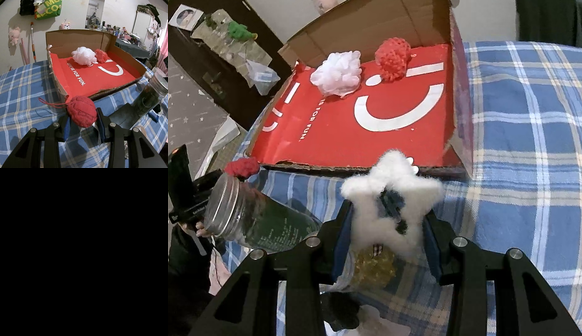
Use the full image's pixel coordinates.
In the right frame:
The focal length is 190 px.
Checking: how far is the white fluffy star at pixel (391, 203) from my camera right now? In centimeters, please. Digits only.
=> 11.3
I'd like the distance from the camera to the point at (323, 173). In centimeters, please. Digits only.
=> 22.9
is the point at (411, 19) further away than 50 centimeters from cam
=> No
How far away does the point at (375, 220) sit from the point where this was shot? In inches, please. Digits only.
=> 4.5
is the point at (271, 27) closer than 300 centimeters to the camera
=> Yes
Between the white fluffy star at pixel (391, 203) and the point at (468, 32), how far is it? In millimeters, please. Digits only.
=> 1297
